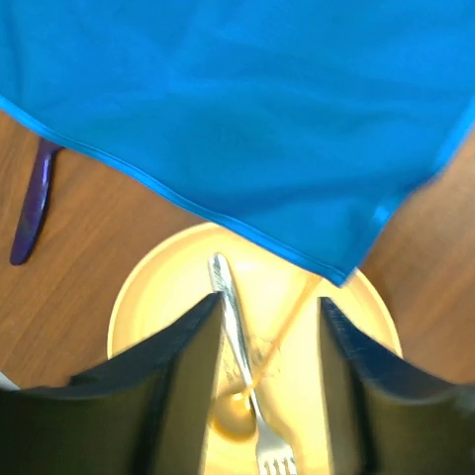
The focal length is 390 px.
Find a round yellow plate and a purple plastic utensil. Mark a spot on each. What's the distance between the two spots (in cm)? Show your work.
Round yellow plate: pixel (141, 298), depth ≈ 26.6 cm
Purple plastic utensil: pixel (30, 208), depth ≈ 28.6 cm
Gap across the image ≈ 11.2 cm
Depth gap = 28.6 - 26.6 = 2.0 cm
Straight-line distance = sqrt(gap across the image^2 + depth gap^2) = sqrt(11.2^2 + 2.0^2) = 11.4 cm
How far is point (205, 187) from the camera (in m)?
0.26
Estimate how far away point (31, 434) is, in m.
0.04
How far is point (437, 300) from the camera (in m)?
0.26
